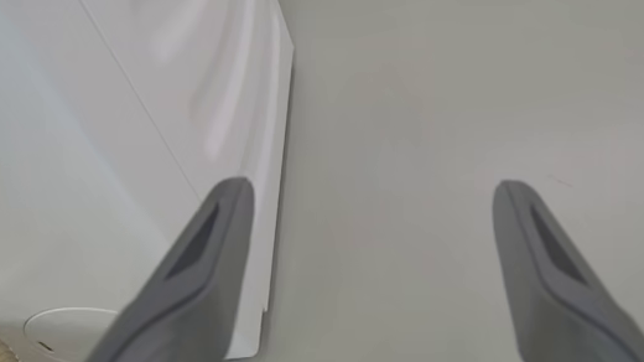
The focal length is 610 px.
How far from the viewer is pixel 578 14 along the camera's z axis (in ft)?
2.504

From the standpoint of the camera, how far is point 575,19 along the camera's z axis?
2.489ft

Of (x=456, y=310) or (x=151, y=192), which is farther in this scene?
(x=456, y=310)

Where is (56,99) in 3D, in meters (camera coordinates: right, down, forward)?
(-0.131, -0.041, 0.310)

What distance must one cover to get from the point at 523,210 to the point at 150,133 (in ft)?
1.086

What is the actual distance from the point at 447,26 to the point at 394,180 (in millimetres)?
284

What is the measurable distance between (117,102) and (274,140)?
1.070 ft

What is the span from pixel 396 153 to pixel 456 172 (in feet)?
0.245

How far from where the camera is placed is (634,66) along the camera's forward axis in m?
0.674

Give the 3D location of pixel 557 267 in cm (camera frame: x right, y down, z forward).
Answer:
(3.5, 1.3, 8.9)

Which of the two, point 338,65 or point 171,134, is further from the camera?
point 338,65

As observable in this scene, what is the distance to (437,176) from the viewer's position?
0.641m

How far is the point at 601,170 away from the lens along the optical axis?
590 millimetres

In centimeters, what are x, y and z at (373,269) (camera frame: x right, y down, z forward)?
(5.1, 8.4, 58.3)

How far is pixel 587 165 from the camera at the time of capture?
599mm

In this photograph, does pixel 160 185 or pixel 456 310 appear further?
pixel 456 310

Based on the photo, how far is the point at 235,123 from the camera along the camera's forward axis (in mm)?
558

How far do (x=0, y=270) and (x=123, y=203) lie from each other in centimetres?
12.5

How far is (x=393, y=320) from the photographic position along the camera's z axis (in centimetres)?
54.2

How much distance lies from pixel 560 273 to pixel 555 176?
21.73 inches

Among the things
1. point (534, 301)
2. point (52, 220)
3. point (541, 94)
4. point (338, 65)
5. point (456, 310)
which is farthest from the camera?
point (338, 65)

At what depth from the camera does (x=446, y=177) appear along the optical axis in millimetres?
638

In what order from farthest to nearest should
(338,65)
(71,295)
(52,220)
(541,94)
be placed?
(338,65)
(541,94)
(71,295)
(52,220)
